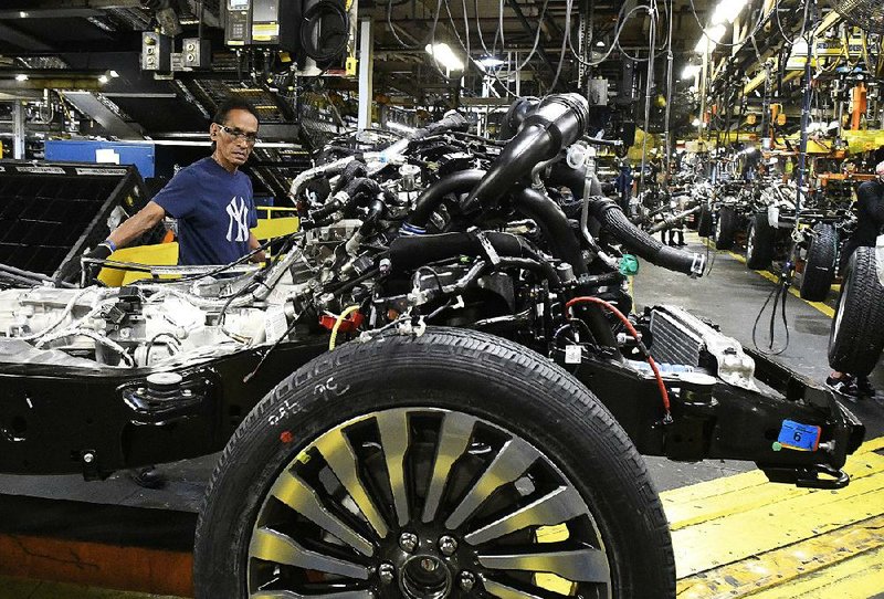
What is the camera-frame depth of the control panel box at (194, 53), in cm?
585.9
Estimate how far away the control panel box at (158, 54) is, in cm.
580.1
